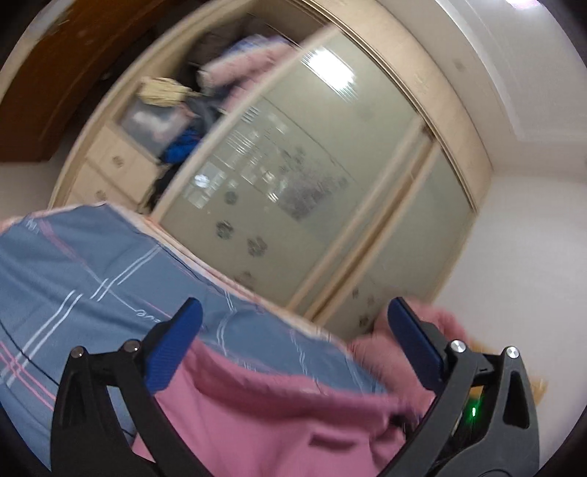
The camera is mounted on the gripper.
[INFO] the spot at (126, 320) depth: 0.272 metres.
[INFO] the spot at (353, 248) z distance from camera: 1.206 metres.
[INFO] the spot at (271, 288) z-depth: 1.079 metres.
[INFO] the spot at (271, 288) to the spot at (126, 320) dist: 0.832 metres.
